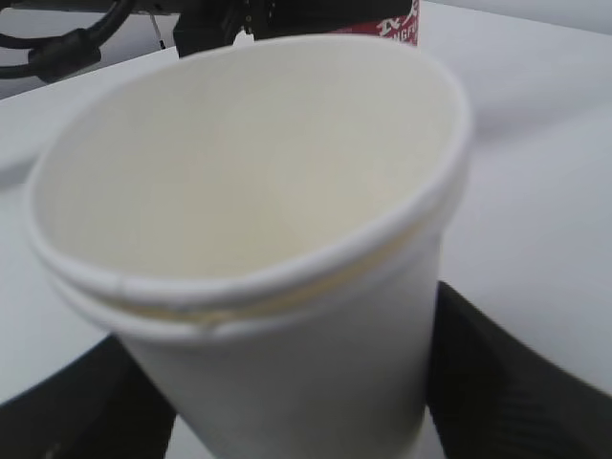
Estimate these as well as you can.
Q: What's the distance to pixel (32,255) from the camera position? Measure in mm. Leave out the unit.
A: 294
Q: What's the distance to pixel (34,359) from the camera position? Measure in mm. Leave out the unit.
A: 220
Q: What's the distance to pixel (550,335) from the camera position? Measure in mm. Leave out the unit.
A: 177
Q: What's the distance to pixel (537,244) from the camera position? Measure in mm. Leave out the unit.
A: 217
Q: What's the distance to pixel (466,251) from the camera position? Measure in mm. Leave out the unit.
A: 222
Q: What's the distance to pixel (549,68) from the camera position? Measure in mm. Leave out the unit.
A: 368
